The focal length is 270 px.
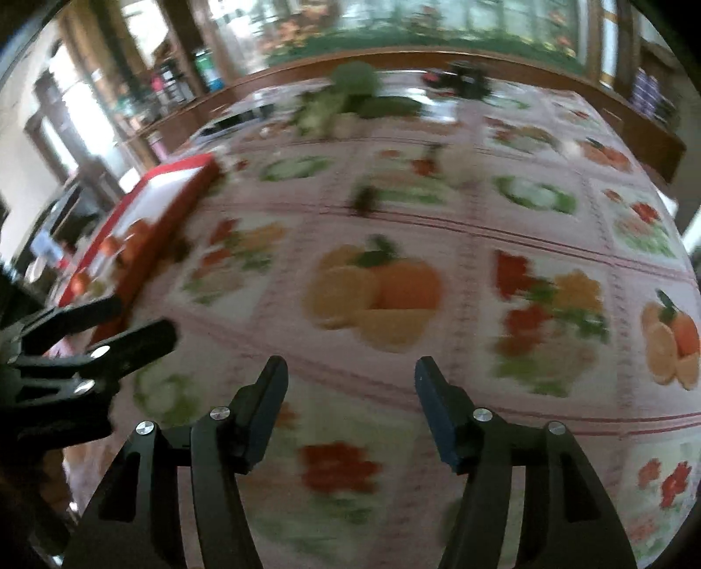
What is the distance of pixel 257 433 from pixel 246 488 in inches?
3.14

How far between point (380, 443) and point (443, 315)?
0.256 feet

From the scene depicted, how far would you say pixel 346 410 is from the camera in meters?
0.130

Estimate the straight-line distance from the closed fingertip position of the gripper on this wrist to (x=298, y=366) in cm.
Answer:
3.6

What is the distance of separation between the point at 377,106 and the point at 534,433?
0.384 metres

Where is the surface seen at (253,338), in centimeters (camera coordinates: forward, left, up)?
(16.3, 6.0, -3.0)

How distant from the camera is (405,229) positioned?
7.29 inches

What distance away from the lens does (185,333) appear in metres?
0.176

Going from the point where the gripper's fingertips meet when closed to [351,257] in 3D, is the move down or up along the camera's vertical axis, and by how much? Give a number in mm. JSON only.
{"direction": "up", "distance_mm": 60}

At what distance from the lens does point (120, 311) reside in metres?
0.150

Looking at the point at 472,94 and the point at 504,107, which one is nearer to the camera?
the point at 504,107

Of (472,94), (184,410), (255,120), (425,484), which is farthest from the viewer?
(255,120)

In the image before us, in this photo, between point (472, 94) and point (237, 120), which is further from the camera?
point (237, 120)

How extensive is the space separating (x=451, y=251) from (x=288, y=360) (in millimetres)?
124

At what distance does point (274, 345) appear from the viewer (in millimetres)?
158

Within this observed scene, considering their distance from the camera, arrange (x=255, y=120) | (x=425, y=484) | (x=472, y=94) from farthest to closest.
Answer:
1. (x=255, y=120)
2. (x=472, y=94)
3. (x=425, y=484)

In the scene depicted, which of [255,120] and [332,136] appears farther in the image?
[255,120]

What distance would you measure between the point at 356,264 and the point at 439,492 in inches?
5.69

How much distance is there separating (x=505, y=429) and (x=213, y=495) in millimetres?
81

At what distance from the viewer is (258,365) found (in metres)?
0.152

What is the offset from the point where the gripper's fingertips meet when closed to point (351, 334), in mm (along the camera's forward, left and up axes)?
(23, 0, 12)

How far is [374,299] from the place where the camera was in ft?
0.529

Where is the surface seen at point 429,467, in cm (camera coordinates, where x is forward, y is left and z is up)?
(10.6, -3.9, -8.5)

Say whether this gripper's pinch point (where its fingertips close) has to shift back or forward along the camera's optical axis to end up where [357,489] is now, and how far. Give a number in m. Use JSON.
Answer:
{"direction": "back", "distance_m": 0.023}

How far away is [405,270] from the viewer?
0.168 m

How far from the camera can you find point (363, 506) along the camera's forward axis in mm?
101

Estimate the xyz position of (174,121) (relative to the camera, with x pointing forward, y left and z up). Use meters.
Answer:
(1.075, 1.005, 0.986)
